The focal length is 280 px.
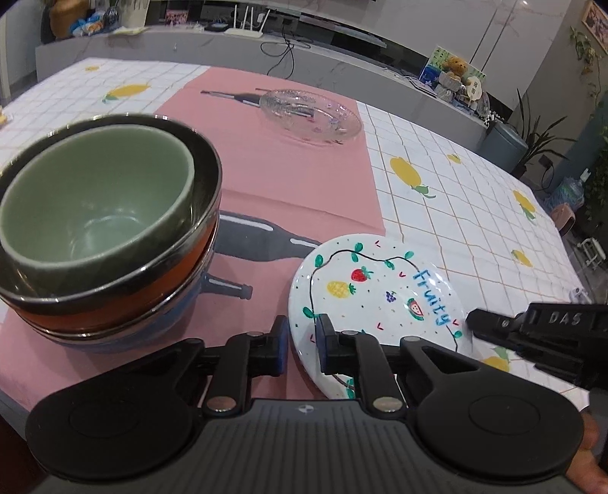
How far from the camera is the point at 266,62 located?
3.755ft

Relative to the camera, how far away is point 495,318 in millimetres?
178

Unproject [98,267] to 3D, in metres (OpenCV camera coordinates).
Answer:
(-0.062, 0.004, 0.069)

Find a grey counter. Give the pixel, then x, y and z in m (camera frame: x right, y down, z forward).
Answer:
[243, 49], at (-0.298, -0.994, 1.093)

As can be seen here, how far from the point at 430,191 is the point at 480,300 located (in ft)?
0.53

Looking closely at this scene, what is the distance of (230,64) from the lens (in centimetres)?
115.6

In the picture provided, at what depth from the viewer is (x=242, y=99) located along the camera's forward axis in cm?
35.6

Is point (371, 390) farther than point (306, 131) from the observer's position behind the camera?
No

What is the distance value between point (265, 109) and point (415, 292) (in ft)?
0.97

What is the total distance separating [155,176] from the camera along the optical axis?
0.405 feet

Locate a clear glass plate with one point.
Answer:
(312,116)

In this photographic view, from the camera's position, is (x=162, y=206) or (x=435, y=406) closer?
(x=435, y=406)

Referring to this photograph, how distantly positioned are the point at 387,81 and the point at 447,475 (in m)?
1.50

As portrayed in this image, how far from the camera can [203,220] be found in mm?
98

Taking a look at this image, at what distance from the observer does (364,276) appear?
20.5 cm

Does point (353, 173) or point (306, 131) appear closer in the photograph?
point (353, 173)

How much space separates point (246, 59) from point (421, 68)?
100.0 cm

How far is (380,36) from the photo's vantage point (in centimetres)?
117.8

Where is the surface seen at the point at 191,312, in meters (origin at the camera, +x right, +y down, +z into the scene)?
(-0.070, 0.036, 0.163)
